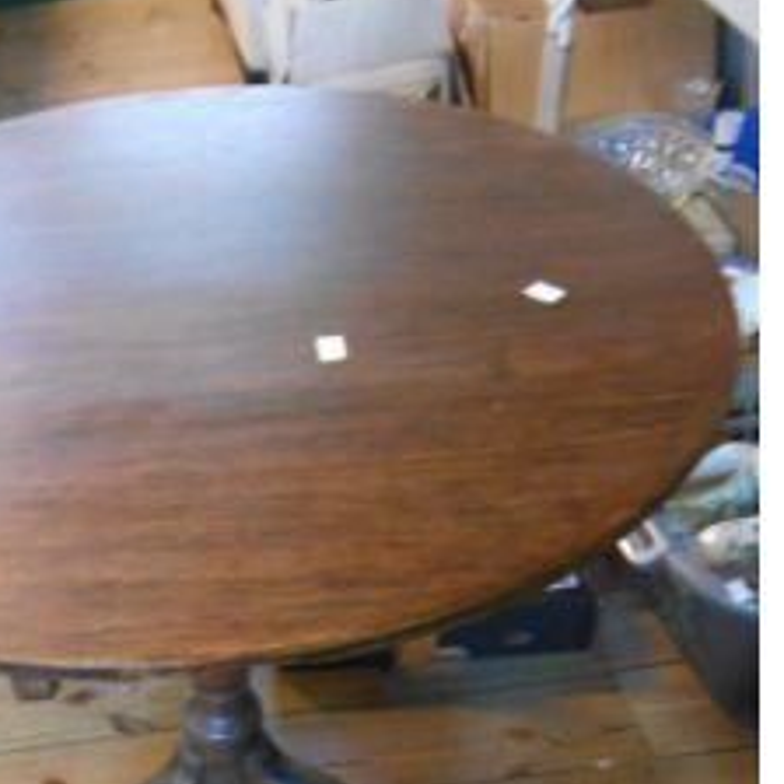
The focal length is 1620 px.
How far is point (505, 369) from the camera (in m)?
1.209
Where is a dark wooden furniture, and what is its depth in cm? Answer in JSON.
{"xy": [201, 414], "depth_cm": 120.2}
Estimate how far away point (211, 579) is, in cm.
107.7
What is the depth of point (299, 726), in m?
1.876
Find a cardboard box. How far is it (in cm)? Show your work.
Location: (351, 26)
Edge pixels: (267, 29), (446, 19)
Size in the image = √((446 − 267)² + (29 − 19)²) = 179 px
Physical size ≈ 27.3 cm
Distance from the camera = focal length × physical size / size in the image = 1620 × 27.3 / 179 = 247.1 cm
